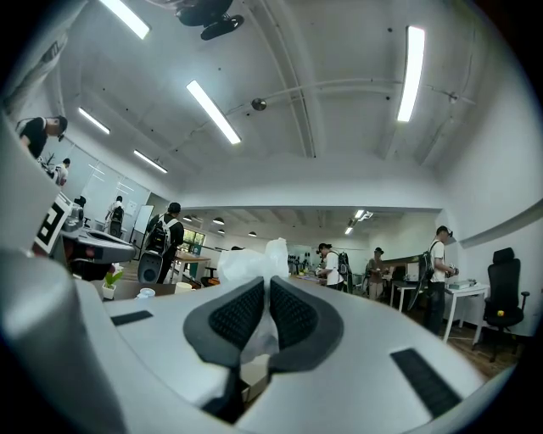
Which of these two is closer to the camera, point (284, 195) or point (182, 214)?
point (284, 195)

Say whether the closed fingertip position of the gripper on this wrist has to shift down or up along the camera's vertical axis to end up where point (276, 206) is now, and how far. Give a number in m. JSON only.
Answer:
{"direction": "up", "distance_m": 0.222}

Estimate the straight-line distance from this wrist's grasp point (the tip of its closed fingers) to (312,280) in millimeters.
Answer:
2708

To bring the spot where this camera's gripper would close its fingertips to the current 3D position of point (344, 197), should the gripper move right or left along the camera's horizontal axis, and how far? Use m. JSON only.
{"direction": "right", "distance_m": 1.413}

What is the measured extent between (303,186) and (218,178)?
9.081ft

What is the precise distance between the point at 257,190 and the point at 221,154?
5.758ft

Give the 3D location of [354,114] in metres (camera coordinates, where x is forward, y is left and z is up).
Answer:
(1.657, -1.487, 1.751)

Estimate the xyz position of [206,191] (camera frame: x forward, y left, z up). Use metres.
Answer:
(3.938, 2.084, 0.735)

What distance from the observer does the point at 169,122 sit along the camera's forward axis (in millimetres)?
2361

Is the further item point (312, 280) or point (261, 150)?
point (261, 150)

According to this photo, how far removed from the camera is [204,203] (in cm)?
378.8

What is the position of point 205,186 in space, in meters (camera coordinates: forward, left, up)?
(4.064, 2.191, 0.938)

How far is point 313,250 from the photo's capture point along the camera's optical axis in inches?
213.50

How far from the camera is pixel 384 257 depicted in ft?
12.666

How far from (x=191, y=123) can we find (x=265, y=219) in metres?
4.830

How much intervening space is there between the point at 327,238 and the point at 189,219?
7.061m

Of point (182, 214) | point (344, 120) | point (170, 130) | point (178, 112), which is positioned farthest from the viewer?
point (182, 214)

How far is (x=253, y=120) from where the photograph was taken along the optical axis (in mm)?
2301

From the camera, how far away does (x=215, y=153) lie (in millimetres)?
3502

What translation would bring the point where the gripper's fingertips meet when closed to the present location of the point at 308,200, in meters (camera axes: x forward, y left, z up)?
(2.365, -0.779, 0.327)

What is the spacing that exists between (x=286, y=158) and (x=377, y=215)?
181.69 inches

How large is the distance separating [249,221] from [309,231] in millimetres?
3009

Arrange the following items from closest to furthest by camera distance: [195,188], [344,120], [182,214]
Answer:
[344,120]
[195,188]
[182,214]

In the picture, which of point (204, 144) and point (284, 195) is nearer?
point (284, 195)

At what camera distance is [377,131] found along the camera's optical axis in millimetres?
1761

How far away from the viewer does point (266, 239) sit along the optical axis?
6014 mm

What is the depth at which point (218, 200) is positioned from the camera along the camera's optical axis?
3.537 metres
